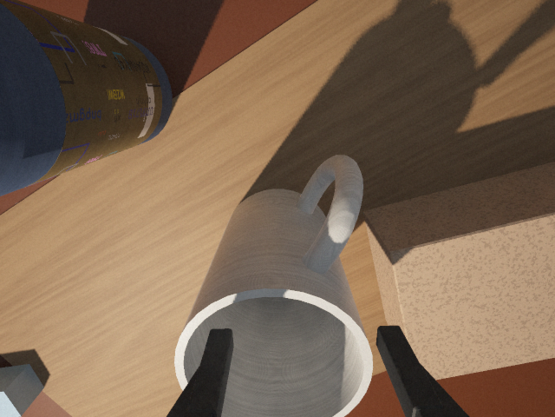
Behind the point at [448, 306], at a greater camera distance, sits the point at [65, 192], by 38 mm.
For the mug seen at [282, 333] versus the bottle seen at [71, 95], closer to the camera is the bottle.
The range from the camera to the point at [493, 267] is 142 mm.
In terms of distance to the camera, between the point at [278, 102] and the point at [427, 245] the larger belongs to the point at [278, 102].
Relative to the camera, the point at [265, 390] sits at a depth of 130 mm.
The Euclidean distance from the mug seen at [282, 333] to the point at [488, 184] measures 141 mm.
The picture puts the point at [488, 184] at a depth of 173 mm.
